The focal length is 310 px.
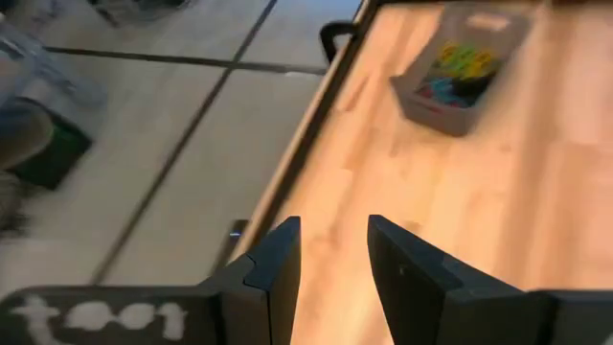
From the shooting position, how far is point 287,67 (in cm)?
201.4

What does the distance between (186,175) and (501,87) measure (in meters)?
1.753

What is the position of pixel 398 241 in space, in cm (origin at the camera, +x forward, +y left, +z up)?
(8.3, -2.4, -1.8)

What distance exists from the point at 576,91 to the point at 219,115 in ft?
6.129

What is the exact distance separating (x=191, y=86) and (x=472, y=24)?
7.019 ft

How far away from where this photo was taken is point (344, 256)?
0.461 metres

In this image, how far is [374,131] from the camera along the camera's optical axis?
21.32 inches

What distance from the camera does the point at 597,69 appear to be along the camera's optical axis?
45.6 centimetres

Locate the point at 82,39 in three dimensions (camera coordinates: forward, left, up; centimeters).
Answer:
(337.2, 248.1, 149.2)

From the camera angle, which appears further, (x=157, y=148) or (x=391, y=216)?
(x=157, y=148)

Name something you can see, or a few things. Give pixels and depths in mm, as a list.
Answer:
- bin (436, 103): 450 mm

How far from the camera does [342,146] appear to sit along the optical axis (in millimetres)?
551

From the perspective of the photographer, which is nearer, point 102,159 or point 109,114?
point 102,159

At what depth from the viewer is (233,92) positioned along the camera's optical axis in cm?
208.2

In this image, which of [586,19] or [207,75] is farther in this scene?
[207,75]

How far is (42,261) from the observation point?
201.0cm

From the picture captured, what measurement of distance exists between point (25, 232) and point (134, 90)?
130.6 centimetres

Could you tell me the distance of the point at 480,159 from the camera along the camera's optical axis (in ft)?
1.495
